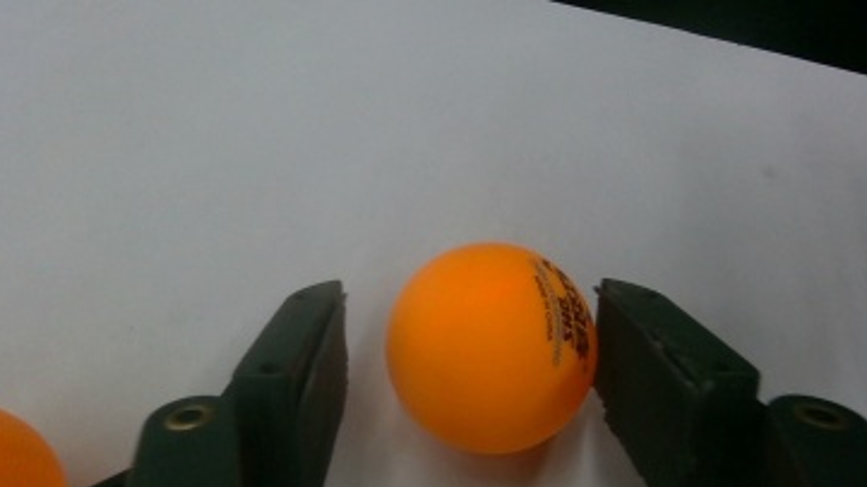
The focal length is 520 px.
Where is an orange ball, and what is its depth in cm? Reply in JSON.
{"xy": [491, 349], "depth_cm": 7.5}
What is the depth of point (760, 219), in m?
0.161
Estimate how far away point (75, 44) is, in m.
0.190
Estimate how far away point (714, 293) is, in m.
0.142
